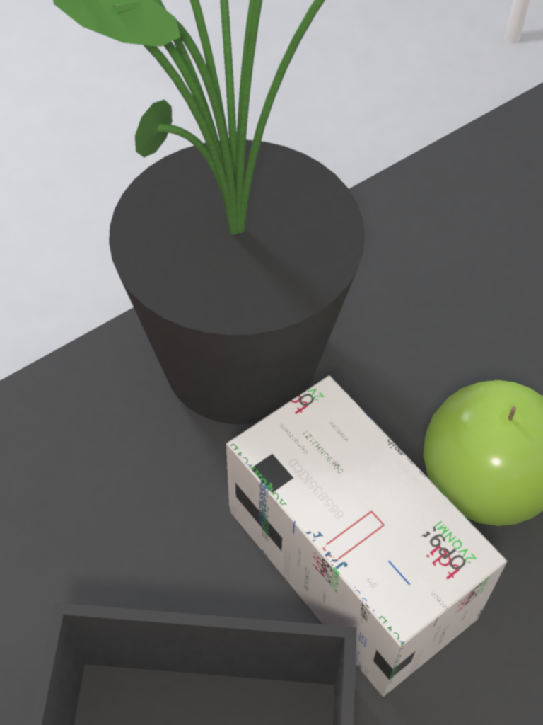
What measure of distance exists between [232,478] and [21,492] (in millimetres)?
131

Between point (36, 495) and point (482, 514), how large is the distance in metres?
0.250

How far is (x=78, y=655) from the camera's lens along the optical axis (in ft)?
1.702

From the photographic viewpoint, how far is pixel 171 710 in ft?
1.724

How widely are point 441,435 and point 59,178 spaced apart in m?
1.263

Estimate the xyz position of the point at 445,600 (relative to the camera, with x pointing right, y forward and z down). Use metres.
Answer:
(0.080, 0.479, 0.110)

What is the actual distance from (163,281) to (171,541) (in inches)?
5.90

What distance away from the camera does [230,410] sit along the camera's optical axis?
1.978 feet

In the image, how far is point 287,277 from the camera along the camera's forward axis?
1.740 feet

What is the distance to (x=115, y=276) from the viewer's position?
1.579m

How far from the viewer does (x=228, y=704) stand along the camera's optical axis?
527mm

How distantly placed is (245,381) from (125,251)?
95 millimetres

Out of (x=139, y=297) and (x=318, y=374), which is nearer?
(x=139, y=297)

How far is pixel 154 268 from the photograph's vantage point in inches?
20.96

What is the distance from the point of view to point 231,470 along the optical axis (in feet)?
1.779

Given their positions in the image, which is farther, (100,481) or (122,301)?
(122,301)

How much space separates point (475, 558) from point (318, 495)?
0.080 meters

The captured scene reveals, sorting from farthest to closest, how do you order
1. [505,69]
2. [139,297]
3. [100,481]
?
[505,69]
[100,481]
[139,297]

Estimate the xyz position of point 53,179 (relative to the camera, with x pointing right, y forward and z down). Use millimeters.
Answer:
(-354, 1688, -296)

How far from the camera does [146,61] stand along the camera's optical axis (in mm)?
1847

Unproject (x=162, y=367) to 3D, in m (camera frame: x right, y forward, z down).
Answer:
(-0.063, 0.604, 0.003)

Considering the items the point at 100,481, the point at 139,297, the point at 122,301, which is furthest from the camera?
the point at 122,301

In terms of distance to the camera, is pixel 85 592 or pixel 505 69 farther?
pixel 505 69
